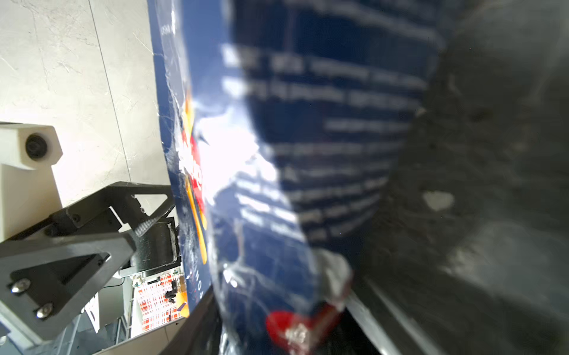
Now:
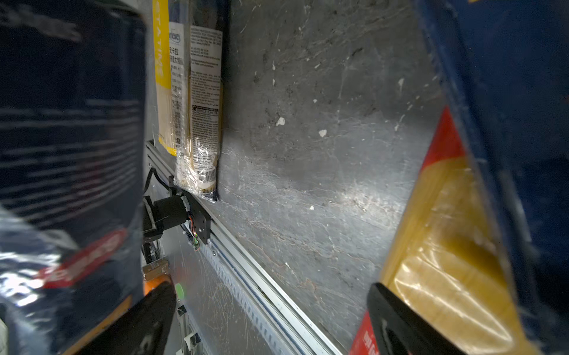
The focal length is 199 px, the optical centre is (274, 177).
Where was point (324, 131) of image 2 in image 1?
[437, 197]
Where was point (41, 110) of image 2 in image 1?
moved
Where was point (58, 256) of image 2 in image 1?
moved
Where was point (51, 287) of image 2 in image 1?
moved
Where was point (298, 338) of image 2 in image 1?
out of view
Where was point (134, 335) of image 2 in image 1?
on the gripper
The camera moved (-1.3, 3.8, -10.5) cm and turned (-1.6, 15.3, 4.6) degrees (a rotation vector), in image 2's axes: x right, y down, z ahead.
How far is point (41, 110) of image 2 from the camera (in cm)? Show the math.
In image 1: it moved, so can't triangulate
Depth by eye ~ 6.6 cm
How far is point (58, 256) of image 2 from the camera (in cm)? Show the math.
In image 1: it moved, so can't triangulate
Depth by eye ~ 8.4 cm
